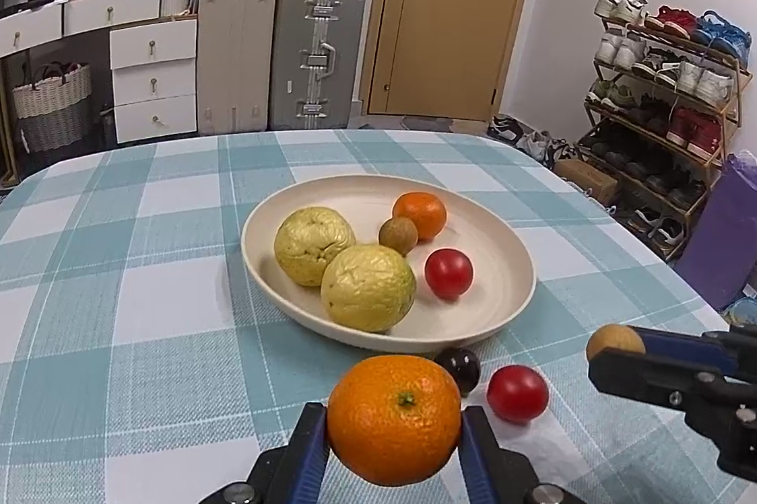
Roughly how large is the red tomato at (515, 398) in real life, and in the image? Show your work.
True span ≈ 3.2 cm
Edge pixels: (508, 422), (527, 366)
Span in the image = √((527 − 508)² + (422 − 366)²) = 59 px
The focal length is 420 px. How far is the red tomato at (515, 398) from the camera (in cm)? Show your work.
Depth = focal length × true span ÷ span in the image = 420 × 3.2 ÷ 59 = 22.8 cm
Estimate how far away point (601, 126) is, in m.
1.795
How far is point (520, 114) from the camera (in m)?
2.535
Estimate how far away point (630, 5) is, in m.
1.241
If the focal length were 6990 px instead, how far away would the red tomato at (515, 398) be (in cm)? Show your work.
Depth = focal length × true span ÷ span in the image = 6990 × 3.2 ÷ 59 = 379.1 cm
